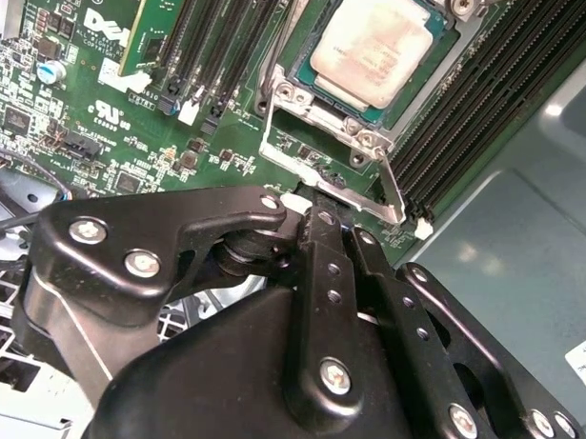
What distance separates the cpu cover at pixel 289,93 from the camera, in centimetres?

Around 17.3 centimeters

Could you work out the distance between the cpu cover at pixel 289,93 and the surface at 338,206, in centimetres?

Around 6.1 centimeters

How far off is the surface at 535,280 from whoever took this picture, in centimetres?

Around 15.2 centimeters

